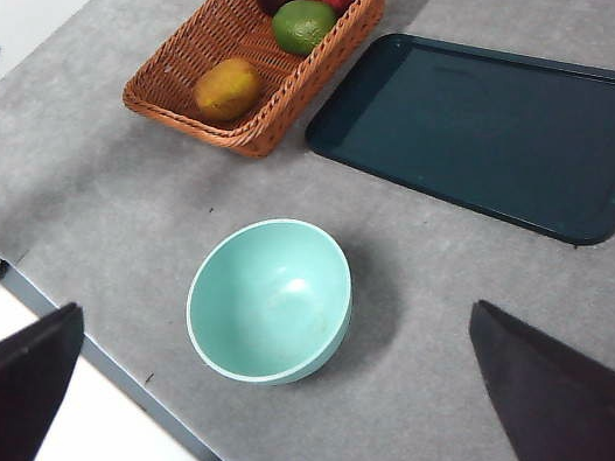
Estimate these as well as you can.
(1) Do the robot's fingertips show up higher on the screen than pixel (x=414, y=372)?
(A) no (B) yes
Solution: B
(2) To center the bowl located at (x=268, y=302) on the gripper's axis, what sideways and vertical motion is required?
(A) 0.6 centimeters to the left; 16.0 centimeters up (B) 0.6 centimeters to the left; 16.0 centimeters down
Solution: B
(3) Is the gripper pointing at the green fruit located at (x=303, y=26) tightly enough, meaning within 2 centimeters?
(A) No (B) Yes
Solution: A
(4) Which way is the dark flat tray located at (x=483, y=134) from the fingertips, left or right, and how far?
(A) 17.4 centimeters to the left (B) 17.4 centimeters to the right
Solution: B
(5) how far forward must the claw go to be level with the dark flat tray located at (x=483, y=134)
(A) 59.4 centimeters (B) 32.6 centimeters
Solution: B
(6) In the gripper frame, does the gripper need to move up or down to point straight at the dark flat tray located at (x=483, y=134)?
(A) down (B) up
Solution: A
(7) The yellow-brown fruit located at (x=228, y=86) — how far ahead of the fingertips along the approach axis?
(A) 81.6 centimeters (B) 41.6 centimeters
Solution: B
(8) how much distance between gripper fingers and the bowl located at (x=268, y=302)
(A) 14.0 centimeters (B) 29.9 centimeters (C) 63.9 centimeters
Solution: B
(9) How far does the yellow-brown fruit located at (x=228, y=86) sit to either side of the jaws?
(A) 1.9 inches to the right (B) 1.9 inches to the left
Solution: B
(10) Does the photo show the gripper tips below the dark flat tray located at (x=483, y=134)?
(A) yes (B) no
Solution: A
